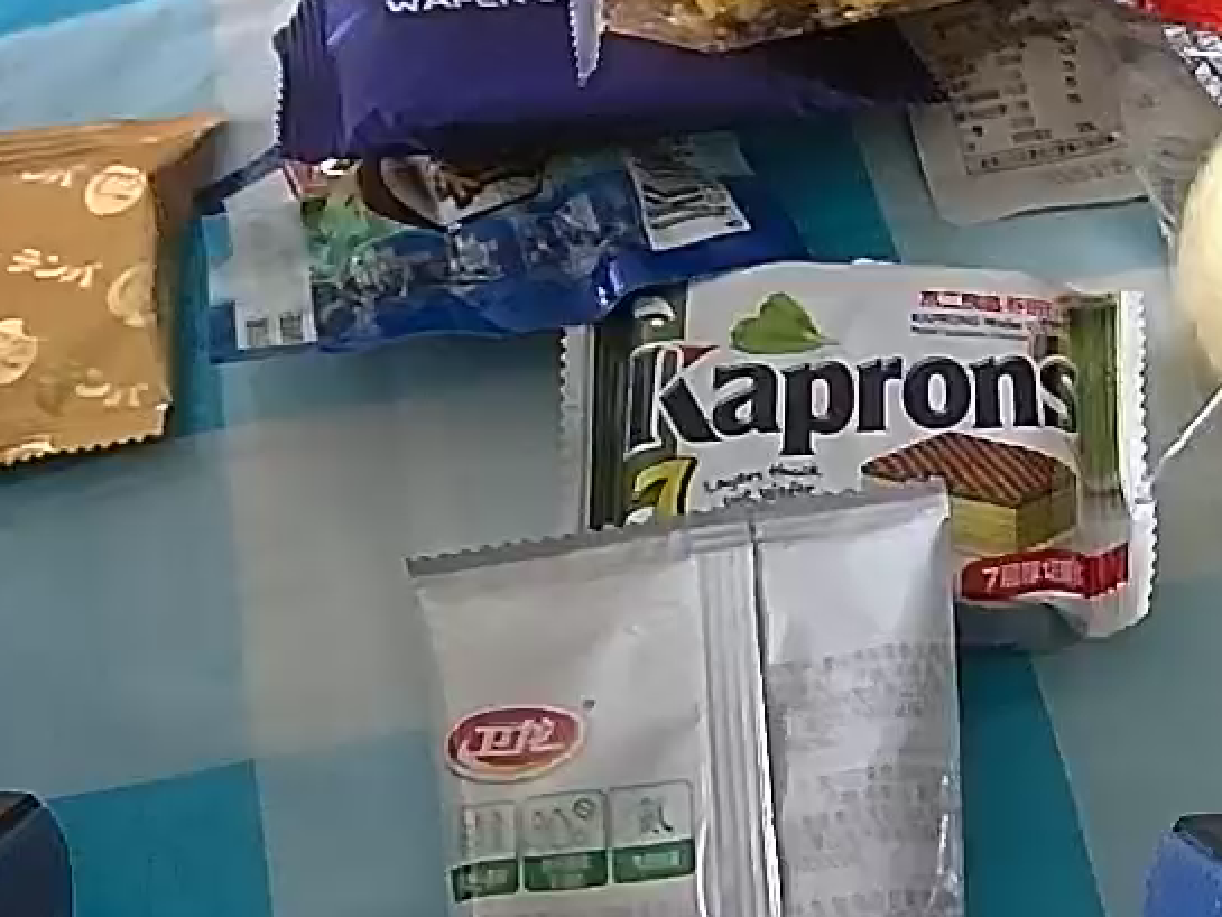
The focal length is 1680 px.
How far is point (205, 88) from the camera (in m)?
0.297
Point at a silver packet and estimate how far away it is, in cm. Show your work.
Location: (702, 902)
Edges: (449, 895), (958, 895)
Size in the image = 958 - 449 = 509 px
Actual size: about 6.2 cm
Distance from the camera = focal length * actual size / size in the image = 1680 * 6.2 / 509 = 20.5 cm
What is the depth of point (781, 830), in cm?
19.7
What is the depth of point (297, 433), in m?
0.254
